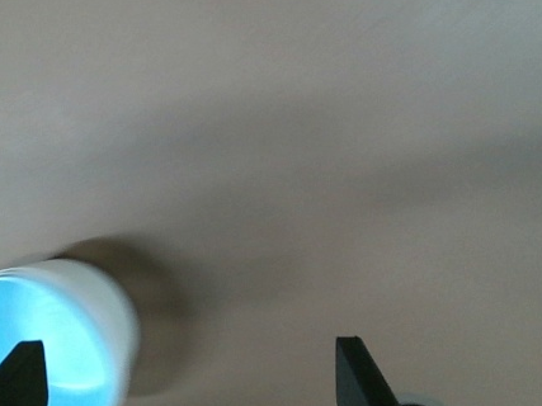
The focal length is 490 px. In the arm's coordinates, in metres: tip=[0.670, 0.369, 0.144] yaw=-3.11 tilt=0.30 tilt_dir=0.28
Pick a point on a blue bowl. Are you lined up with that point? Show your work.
Blue bowl: at (72, 338)
Going straight down, the gripper lands at: (273, 219)
Offset right in the picture ~ -0.134 m
Offset up in the picture ~ -0.087 m
Picture right, in the arm's axes = (cos(yaw), sin(yaw)) = (cos(-3.11), sin(-3.11)) = (-1.000, -0.032)
Picture up, in the arm's axes = (-sin(yaw), cos(yaw)) = (0.032, -1.000)
Move = offset right * picture right + offset up * picture up = -0.134 * (-1.000, -0.032) + (-0.087) * (0.032, -1.000) = (0.131, 0.091) m
Goal = tip + move = (0.670, 0.369) + (0.131, 0.091) = (0.801, 0.460) m
Distance to move = sqrt(0.131**2 + 0.091**2) = 0.160 m
Lined up (within 0.02 m)? 0.160 >= 0.02, so no
